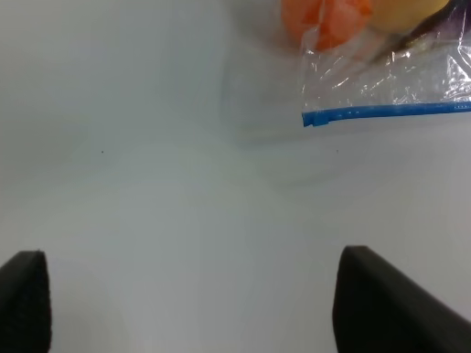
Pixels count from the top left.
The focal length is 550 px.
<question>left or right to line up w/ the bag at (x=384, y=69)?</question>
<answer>right</answer>
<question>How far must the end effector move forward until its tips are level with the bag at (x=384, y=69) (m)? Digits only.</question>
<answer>0.385</answer>
